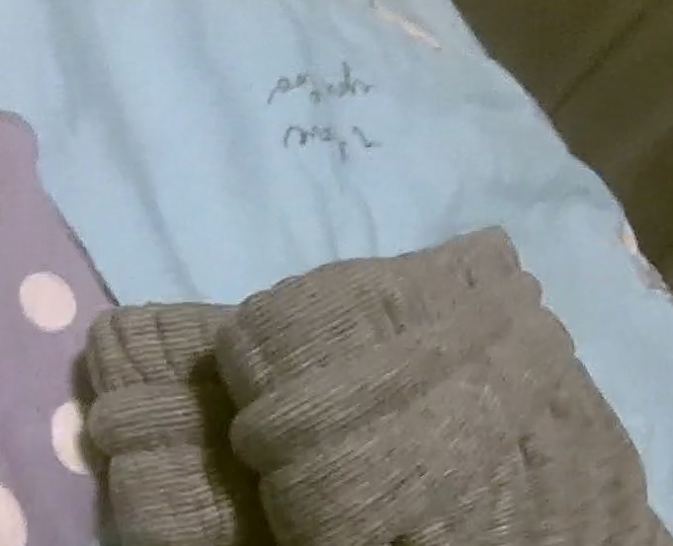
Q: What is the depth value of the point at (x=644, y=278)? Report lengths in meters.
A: Approximately 0.522 meters
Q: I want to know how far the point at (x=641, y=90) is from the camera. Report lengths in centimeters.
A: Approximately 125.3 centimeters
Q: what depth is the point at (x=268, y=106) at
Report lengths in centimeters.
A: Approximately 25.3 centimeters
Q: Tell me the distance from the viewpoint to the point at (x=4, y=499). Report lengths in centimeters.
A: Approximately 11.2 centimeters
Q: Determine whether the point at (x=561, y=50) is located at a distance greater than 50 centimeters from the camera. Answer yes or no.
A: Yes
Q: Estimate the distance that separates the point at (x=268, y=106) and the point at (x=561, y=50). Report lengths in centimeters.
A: Approximately 123.6 centimeters
